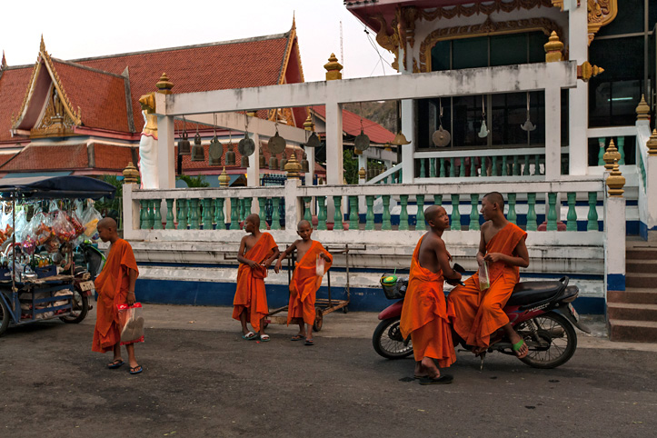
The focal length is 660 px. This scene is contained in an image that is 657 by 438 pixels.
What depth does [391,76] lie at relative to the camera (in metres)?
8.87

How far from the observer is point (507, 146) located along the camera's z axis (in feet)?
40.2

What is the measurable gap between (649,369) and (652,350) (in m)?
0.71

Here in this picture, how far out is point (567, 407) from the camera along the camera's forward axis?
15.6 ft

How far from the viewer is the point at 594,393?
5109 millimetres

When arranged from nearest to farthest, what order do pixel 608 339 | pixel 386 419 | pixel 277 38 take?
pixel 386 419 → pixel 608 339 → pixel 277 38

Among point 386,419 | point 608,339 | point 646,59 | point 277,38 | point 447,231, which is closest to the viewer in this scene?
point 386,419

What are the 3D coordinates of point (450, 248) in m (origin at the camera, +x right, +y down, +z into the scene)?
(1.53, 0.37, 8.34)

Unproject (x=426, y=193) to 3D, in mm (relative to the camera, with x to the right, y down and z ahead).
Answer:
(1252, -331, 8453)

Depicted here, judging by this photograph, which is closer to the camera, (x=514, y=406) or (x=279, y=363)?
(x=514, y=406)

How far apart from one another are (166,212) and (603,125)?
732cm

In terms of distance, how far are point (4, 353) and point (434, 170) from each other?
834cm

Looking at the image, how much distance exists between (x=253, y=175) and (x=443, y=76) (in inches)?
213

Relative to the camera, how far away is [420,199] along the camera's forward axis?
8.61m

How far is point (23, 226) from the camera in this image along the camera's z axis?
332 inches

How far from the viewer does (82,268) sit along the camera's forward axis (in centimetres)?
887

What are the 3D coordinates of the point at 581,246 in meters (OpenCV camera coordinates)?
(3.01, 0.33, 7.89)

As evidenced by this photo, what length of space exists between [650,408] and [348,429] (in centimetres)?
218

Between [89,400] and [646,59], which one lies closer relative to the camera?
[89,400]

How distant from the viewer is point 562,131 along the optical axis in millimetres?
11547

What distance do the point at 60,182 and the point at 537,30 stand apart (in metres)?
8.56

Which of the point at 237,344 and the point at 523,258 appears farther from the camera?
the point at 237,344

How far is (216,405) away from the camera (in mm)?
4977
